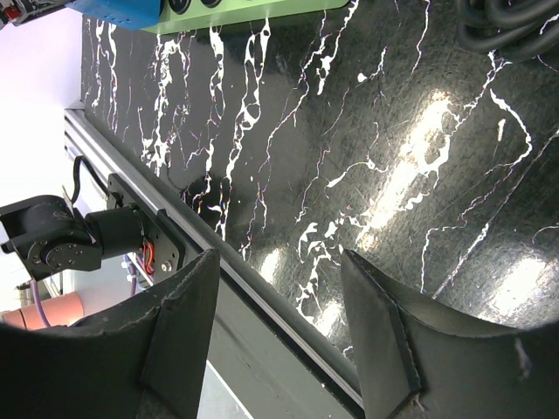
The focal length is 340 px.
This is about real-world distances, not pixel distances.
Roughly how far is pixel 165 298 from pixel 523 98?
19.0cm

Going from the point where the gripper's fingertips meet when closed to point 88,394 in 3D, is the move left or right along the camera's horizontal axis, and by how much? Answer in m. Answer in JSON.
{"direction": "left", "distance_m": 0.030}

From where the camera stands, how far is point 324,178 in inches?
10.26

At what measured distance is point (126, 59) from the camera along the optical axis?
1.416 ft

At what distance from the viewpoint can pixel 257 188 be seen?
31.2 cm

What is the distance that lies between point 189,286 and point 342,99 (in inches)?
7.22

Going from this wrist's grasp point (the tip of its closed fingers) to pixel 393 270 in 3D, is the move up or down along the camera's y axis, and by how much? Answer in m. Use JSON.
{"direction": "down", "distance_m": 0.020}

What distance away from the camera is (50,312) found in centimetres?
71.8

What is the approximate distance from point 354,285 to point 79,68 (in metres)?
0.603

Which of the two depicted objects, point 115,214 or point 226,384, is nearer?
point 226,384

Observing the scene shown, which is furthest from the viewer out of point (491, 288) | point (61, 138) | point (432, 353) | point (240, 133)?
point (61, 138)

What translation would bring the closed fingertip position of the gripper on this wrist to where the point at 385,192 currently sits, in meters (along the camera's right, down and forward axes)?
(0.071, -0.033, 0.080)

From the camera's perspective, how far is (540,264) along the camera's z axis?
178mm

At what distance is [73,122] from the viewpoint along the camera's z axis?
0.593 metres

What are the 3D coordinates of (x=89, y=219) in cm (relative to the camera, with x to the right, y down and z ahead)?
(-23.7, 0.8, 41.6)

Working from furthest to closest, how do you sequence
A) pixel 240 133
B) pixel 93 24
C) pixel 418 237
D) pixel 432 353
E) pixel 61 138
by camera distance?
1. pixel 61 138
2. pixel 93 24
3. pixel 240 133
4. pixel 418 237
5. pixel 432 353

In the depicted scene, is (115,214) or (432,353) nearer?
(432,353)

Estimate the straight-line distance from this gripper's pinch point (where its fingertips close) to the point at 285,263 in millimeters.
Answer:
158

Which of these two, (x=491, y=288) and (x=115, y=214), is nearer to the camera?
(x=491, y=288)

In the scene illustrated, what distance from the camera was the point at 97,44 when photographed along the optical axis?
0.479 m

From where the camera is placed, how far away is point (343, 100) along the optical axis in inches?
9.37

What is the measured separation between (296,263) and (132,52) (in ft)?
1.100

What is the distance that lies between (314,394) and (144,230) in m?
0.291

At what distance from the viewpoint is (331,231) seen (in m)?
0.265

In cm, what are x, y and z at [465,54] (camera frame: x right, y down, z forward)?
(9.9, -8.6, 18.4)

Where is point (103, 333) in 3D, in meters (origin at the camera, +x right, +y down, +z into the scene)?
(-0.032, 0.022, 0.061)

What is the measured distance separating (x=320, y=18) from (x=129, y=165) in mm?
345
